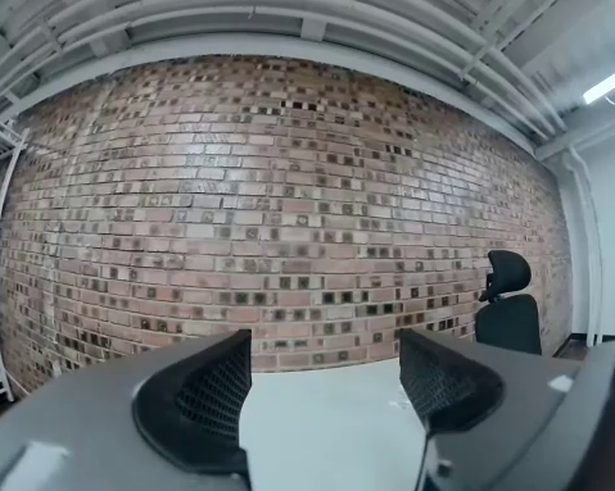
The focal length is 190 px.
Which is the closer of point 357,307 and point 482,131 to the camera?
point 357,307

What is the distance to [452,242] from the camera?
842 mm

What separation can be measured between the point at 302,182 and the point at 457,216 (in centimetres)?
85.1

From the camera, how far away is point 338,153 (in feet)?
2.653

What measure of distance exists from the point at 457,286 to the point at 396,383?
2.002ft

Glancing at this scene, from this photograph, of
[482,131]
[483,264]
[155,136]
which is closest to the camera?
[155,136]

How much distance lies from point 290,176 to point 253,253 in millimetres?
341

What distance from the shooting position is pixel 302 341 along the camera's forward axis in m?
0.680

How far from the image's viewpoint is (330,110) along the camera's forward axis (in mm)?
838

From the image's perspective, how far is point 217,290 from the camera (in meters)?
0.661

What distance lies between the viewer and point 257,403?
0.456 m

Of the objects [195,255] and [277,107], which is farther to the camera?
[277,107]

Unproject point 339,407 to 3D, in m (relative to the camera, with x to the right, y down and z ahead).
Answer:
(0.081, 0.450, 0.441)

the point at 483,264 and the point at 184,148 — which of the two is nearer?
the point at 184,148

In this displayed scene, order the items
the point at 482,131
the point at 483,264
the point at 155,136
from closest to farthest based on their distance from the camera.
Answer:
1. the point at 155,136
2. the point at 483,264
3. the point at 482,131

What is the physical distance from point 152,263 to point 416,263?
3.589 feet

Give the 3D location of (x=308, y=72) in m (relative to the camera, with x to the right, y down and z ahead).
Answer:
(-0.010, -0.964, 0.857)

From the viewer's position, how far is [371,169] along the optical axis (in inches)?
32.41

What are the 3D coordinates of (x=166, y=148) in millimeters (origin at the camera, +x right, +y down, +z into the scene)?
(-621, -418, 693)

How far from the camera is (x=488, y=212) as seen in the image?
924 mm

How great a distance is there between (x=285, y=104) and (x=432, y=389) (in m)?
1.061

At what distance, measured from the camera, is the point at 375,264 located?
2.506 feet

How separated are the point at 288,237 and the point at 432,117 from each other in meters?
1.202
